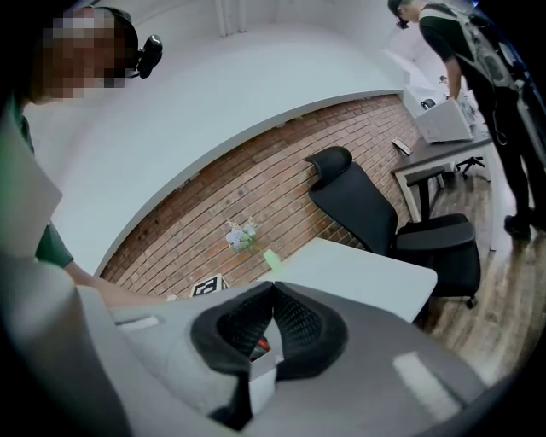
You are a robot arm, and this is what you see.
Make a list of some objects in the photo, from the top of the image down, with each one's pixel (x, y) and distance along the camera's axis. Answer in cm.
- green object: [270, 258]; 60.1 cm
- white box: [213, 284]; 20.3 cm

